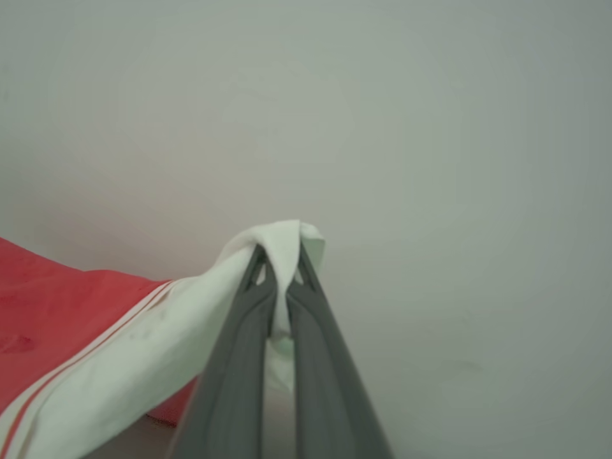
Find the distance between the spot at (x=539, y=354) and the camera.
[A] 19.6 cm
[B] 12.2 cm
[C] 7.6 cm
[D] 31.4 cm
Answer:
[D] 31.4 cm
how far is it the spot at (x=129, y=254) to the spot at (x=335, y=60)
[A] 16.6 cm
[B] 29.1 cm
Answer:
[B] 29.1 cm
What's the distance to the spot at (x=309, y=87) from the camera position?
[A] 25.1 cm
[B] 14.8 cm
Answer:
[A] 25.1 cm
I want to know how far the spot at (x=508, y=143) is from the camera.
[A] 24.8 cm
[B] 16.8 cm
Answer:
[A] 24.8 cm
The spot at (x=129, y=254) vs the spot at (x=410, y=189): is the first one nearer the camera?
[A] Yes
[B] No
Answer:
[B] No
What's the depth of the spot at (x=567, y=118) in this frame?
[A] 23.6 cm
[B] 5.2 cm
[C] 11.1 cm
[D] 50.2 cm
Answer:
[A] 23.6 cm
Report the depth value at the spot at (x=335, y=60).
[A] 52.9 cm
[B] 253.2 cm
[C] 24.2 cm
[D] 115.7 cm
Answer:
[C] 24.2 cm
